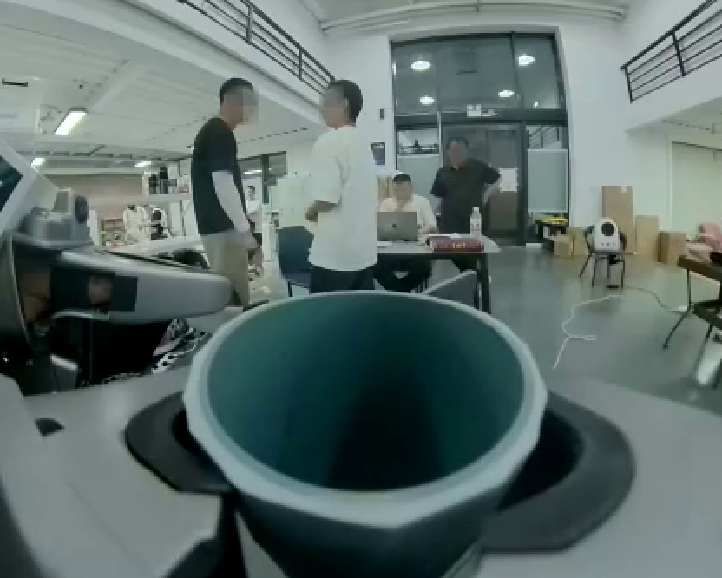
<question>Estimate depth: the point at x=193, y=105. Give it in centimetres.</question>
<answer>282.0 cm.</answer>
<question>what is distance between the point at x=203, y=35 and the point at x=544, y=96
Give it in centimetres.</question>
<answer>562.4 cm.</answer>
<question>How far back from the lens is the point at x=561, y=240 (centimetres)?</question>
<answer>374.5 cm.</answer>
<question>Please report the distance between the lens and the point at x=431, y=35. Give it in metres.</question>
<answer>3.656 m.</answer>
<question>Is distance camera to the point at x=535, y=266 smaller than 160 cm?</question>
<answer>No.</answer>
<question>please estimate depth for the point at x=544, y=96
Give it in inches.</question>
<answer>139.4 in.</answer>
